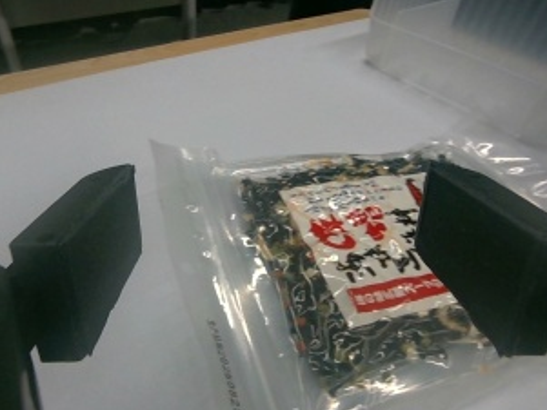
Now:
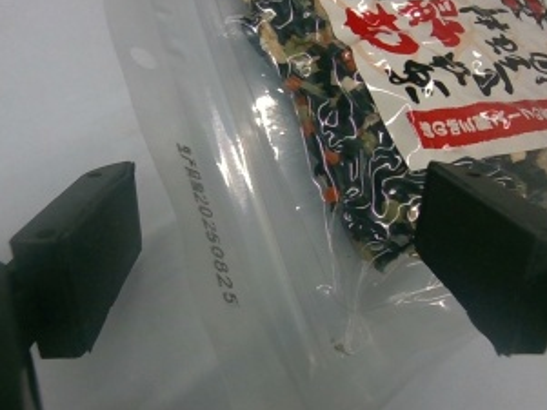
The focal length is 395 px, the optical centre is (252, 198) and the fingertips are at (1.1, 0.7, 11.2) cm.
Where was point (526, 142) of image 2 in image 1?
[428, 303]
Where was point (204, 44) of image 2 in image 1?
[220, 249]
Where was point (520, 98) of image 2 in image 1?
[424, 273]
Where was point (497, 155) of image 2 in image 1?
[408, 313]
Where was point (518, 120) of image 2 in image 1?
[422, 289]
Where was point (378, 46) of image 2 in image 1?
[330, 245]
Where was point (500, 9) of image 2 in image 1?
[413, 210]
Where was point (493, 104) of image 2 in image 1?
[405, 279]
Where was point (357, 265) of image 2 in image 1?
[317, 393]
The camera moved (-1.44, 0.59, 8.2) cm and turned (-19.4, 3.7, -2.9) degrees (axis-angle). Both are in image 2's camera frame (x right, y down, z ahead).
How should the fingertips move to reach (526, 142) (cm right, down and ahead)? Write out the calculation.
Match in image 1: (428, 303)
Lens distortion: small
Without the rotation = (428, 303) rotated by (19.4, -3.7, 2.9) degrees = (391, 174)
Disparity in x = 391 - 526 = -135 px
Pixels from centre = 391 - 252 = 139 px
Depth = (focal length · move right - pixels from centre · move ahead) / disparity = (395 · (-1.44) - 139 · 8.2) / (-135) = (-568.8 - 1139.8) / (-135) = -1708.6 / (-135) = 12.7 cm
Right of the camera = (x - centre x) · depth / focal length = (526 - 252) · 12.7 / 395 = 8.8 cm
Down from the camera = (y - centre y) · depth / focal length = (142 - 198) · 12.7 / 395 = -1.8 cm
Offset = (right, down, depth) - fingertips = (8.8, -1.8, 12.7) - (1.1, 0.7, 11.2) = (7.7, -2.5, 1.5) cm
If I closed now, would that point be between the fingertips? no
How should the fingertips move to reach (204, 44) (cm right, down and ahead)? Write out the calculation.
Match in image 1: (220, 249)
Lens distortion: small
Without the rotation = (220, 249) rotated by (19.4, -3.7, 2.9) degrees = (194, 111)
Disparity in y = 111 - 44 = 67 px
Pixels from centre = 111 - 198 = -87 px
Depth = (focal length · move down - pixels from centre · move ahead) / disparity = (395 · 0.59 - (-87) · 8.2) / 67 = (233.05 - (-713.4)) / 67 = 946.45 / 67 = 14.1 cm
Right of the camera = (x - centre x) · depth / focal length = (204 - 252) · 14.1 / 395 = -1.7 cm
Down from the camera = (y - centre y) · depth / focal length = (44 - 198) · 14.1 / 395 = -5.5 cm
Offset = (right, down, depth) - fingertips = (-1.7, -5.5, 14.1) - (1.1, 0.7, 11.2) = (-2.8, -6.2, 2.9) cm
If I closed now, would that point be between the fingertips? no
